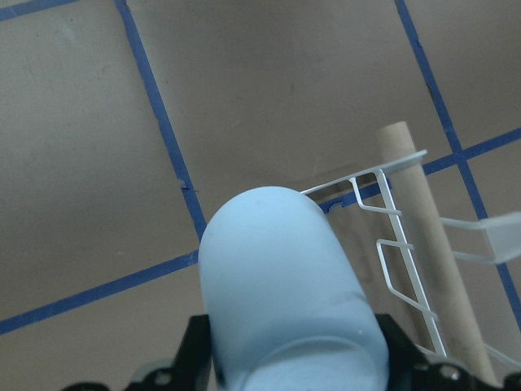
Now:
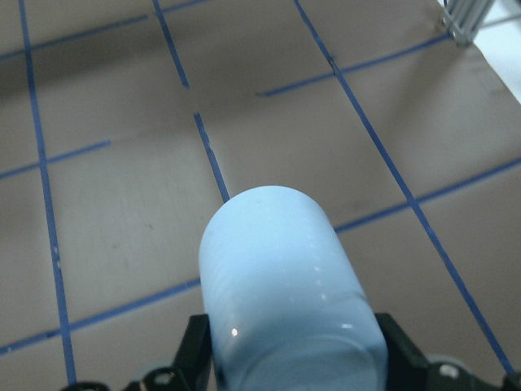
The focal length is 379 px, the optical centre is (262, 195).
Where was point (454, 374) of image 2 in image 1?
on the gripper
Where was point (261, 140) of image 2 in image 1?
out of view
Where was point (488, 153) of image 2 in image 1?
out of view
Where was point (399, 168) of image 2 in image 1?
out of view
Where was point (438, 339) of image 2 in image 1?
[374, 102]
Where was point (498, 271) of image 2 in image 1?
[463, 24]
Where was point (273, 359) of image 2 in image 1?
moved
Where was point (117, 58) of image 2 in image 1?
out of view
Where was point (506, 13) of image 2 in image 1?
out of view
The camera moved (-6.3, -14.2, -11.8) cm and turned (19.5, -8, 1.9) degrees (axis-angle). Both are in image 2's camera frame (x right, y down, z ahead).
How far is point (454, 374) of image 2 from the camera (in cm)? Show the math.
In image 1: it moves with the camera, so can't triangulate
Depth by eye: about 10.5 cm
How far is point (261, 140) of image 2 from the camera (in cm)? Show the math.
In image 1: out of view, so can't triangulate
Depth by eye: about 57.1 cm
